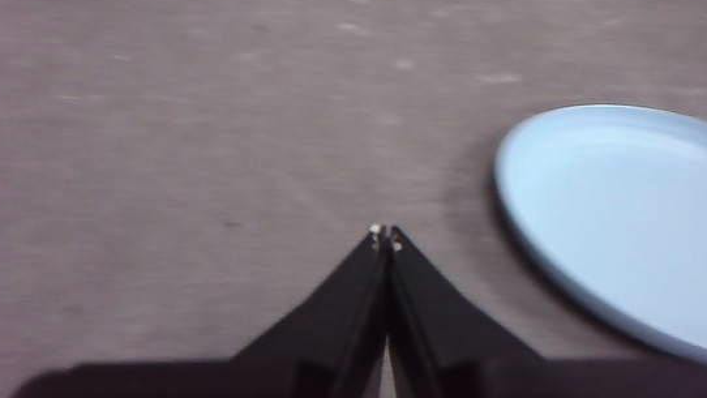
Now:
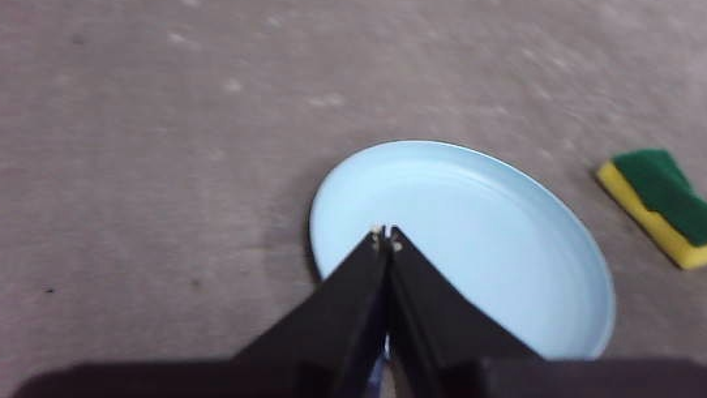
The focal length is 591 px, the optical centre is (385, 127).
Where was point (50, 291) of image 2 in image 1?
[232, 224]
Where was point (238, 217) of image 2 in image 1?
[415, 174]
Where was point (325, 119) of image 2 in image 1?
[500, 93]
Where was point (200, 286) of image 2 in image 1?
hidden
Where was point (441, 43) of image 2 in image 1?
[622, 31]
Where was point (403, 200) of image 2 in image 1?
[600, 167]
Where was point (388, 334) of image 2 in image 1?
on the gripper
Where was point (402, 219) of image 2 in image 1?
[600, 185]
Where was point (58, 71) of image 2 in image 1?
[241, 50]
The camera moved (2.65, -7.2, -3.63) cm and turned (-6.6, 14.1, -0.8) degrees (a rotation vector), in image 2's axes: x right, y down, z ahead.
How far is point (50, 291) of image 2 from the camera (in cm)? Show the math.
In image 1: (232, 224)
Lens distortion: small
Without the rotation = (232, 224) rotated by (6.6, -14.1, 0.8) degrees = (65, 158)
Shift in y = 158 - 291 = -133 px
Pixels from centre = 158 - 127 = 31 px
Depth = (focal length * move down - pixels from centre * move ahead) / shift = (591 * (-7.2) - 31 * (-3.63)) / (-133) = (-4255.2 - (-112.53)) / (-133) = -4142.67 / (-133) = 31.1 cm
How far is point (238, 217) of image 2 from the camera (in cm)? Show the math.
In image 1: (415, 174)
Lens distortion: small
Without the rotation = (415, 174) rotated by (6.6, -14.1, 0.8) degrees = (268, 105)
Shift in y = 105 - 217 = -112 px
Pixels from centre = 105 - 127 = -22 px
Depth = (focal length * move down - pixels from centre * move ahead) / shift = (591 * (-7.2) - (-22) * (-3.63)) / (-112) = (-4255.2 - 79.86) / (-112) = -4335.06 / (-112) = 38.7 cm
